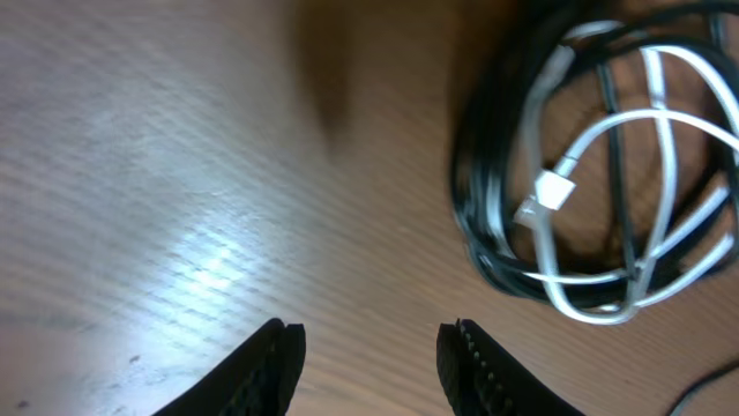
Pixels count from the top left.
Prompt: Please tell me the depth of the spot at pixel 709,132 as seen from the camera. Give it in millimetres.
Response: 160 mm.

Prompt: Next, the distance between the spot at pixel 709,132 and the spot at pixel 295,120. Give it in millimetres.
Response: Just about 175 mm.

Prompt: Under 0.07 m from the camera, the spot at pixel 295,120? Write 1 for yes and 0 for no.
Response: 0

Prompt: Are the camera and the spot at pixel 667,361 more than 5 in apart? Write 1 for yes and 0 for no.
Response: 1

